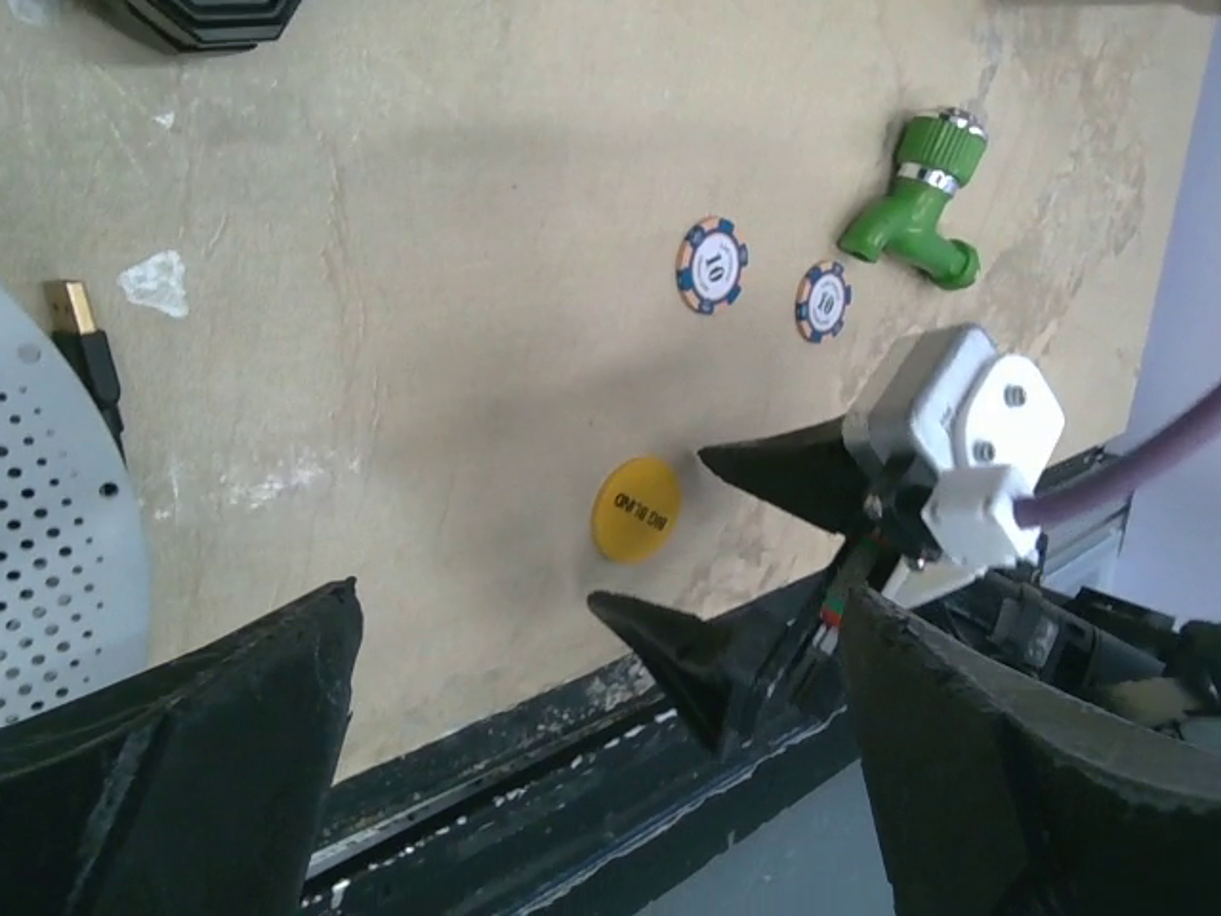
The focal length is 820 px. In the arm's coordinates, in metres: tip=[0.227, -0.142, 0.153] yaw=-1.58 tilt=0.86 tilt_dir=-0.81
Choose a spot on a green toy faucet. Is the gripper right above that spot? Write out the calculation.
Green toy faucet: pixel (943, 134)
Spot straight below the gripper: (311, 439)
Error right in the picture ~ 0.295 m
Error up in the picture ~ 0.108 m
Picture right, in the arm's axes = (cos(yaw), sin(yaw)) = (cos(-1.58), sin(-1.58)) = (-0.009, -1.000)
Picture up, in the arm's axes = (-sin(yaw), cos(yaw)) = (1.000, -0.009)
Move = error right * picture right + error up * picture up = 0.295 * (-0.009, -1.000) + 0.108 * (1.000, -0.009) = (0.105, -0.296) m
New position = tip + move = (0.227, -0.142) + (0.105, -0.296) = (0.332, -0.438) m
Distance to move = sqrt(0.105**2 + (-0.296)**2) = 0.314 m
Lined up (within 0.02 m)? 0.314 >= 0.02, so no
